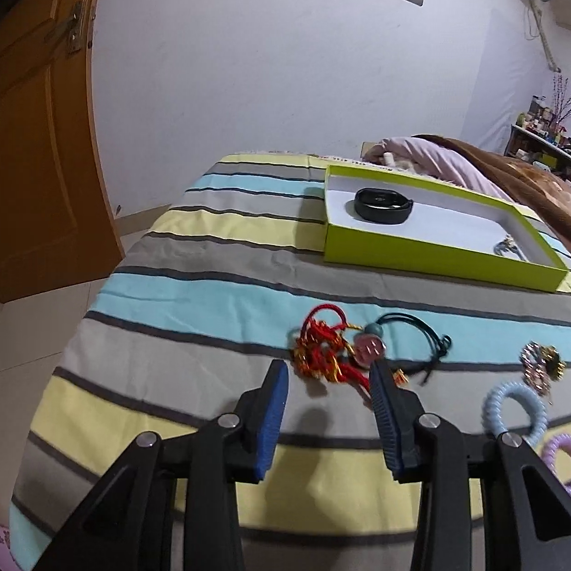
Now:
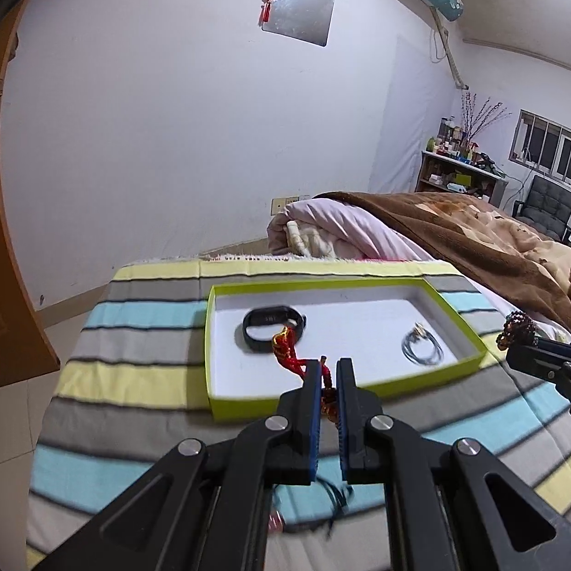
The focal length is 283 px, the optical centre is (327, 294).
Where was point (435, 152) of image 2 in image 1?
[524, 127]
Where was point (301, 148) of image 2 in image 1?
[395, 98]
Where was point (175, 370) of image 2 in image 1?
[285, 221]
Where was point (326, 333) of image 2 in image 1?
[427, 225]
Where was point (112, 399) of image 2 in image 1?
[215, 235]
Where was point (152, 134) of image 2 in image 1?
[249, 66]
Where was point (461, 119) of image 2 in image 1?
[552, 101]
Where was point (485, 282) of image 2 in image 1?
[562, 244]
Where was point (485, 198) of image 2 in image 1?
[568, 182]
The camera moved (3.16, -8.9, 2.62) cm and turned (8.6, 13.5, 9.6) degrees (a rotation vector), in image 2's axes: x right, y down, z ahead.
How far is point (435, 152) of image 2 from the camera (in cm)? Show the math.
Match in image 1: (524, 127)
Lens distortion: too large to triangulate
Depth by eye ≈ 213.2 cm
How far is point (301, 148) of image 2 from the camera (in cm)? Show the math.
Match in image 1: (395, 98)
Lens distortion: too large to triangulate
Depth by eye ≈ 134.3 cm
